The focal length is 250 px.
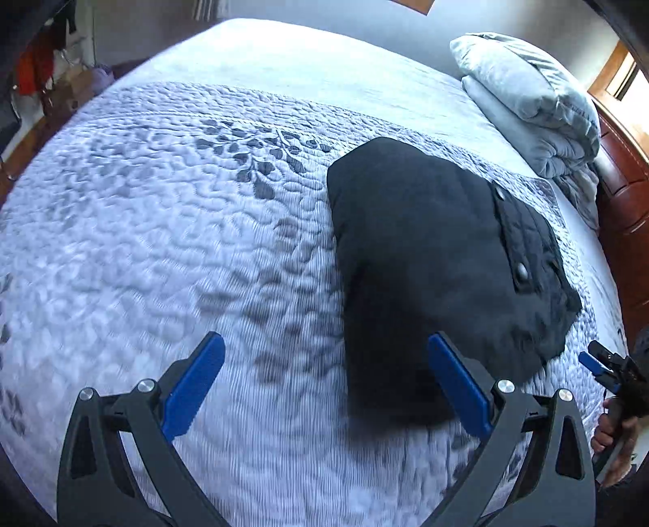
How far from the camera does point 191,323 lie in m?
0.160

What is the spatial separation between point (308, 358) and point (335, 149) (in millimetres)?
274

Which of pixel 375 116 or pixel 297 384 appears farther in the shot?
pixel 375 116

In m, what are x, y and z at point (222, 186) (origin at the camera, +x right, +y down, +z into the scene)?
(-0.107, -0.083, 0.233)

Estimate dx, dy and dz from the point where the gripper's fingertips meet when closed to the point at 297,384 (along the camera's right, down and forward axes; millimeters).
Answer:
(-20, 48, 32)

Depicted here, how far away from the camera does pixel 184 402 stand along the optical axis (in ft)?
0.234

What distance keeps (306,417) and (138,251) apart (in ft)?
0.619

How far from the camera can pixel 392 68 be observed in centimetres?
67.3

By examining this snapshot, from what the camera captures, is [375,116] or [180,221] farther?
[375,116]

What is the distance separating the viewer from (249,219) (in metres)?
0.222

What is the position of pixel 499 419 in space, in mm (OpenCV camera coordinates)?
(52, 46, 50)

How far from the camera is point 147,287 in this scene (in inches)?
6.29

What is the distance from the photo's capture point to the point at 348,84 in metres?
0.488

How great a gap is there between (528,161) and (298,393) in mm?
930

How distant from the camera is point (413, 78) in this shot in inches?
26.86

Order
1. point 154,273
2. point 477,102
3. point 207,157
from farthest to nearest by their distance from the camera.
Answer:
point 477,102, point 207,157, point 154,273

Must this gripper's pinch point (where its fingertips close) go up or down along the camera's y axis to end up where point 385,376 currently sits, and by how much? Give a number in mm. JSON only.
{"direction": "down", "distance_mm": 35}

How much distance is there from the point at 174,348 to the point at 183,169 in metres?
0.191

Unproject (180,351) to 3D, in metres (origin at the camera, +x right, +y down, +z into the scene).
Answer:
(-0.103, 0.060, 0.147)

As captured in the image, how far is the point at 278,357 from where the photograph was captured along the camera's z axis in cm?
16.9

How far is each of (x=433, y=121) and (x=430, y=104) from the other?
0.451ft

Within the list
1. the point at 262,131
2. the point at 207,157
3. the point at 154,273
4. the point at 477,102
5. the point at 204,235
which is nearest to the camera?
the point at 154,273

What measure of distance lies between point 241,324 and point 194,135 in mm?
255

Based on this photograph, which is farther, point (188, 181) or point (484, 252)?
point (188, 181)

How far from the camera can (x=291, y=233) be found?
22.8 centimetres

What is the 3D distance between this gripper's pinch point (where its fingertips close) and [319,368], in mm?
59

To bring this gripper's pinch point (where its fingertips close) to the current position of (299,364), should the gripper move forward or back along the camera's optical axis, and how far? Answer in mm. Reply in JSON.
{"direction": "forward", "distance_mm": 41}
